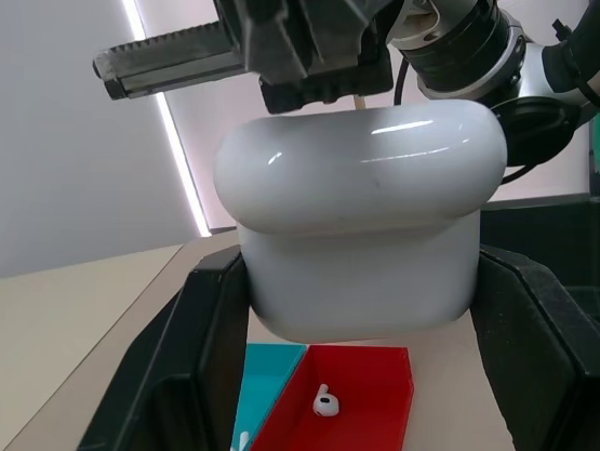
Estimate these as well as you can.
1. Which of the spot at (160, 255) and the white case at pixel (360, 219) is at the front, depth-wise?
The white case at pixel (360, 219)
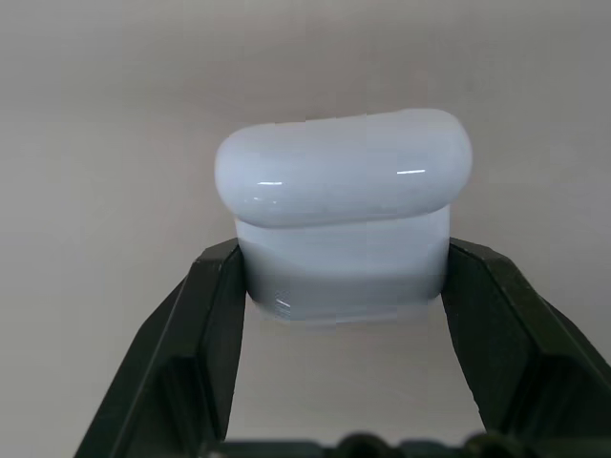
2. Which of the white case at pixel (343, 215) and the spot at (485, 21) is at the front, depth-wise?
The white case at pixel (343, 215)
